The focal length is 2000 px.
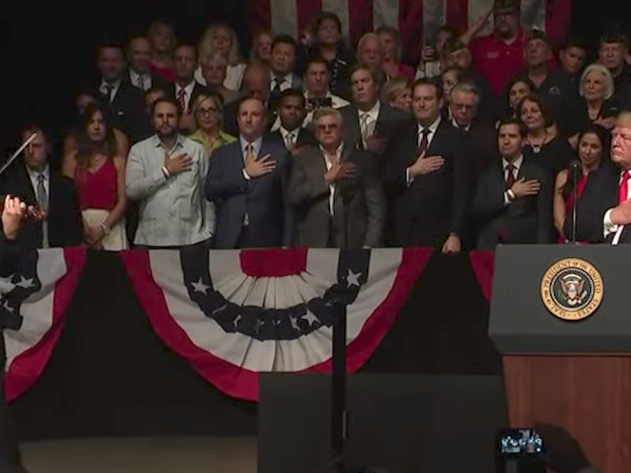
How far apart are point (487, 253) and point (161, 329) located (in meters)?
2.13

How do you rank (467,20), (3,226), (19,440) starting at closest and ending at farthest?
(3,226) → (19,440) → (467,20)

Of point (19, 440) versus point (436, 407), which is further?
point (19, 440)

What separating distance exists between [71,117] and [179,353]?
136 inches

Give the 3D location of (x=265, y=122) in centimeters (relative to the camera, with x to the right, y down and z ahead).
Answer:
(-33, -75, 1325)

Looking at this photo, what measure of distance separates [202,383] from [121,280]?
859mm

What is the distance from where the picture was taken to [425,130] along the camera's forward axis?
1333 centimetres

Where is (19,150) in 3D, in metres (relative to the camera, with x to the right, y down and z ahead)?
(-1.43, -0.42, 9.66)

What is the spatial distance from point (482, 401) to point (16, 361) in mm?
3571

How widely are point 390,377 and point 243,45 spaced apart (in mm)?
6589

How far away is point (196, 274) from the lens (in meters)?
12.7

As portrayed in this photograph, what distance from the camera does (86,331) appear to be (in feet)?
41.4

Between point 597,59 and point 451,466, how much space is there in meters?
5.58

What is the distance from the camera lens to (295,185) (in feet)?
42.9

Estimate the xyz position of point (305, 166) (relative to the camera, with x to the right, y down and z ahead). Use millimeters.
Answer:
(-64, -456, 13067)

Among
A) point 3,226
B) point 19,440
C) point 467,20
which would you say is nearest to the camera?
point 3,226

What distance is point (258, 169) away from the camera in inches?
514

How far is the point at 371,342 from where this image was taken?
12744mm

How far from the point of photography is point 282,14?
1602cm

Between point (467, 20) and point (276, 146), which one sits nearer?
point (276, 146)

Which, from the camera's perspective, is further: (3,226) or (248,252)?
(248,252)

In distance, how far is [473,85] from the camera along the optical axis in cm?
1375

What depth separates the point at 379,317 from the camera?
12730 millimetres
